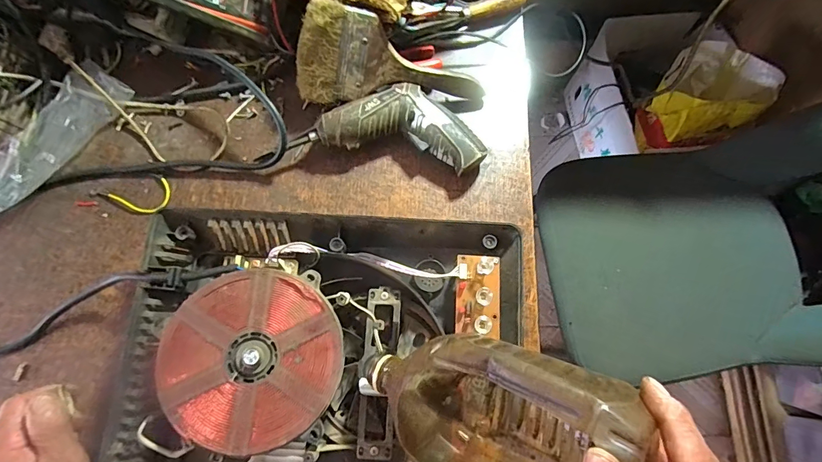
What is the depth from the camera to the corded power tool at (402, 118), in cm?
43.3
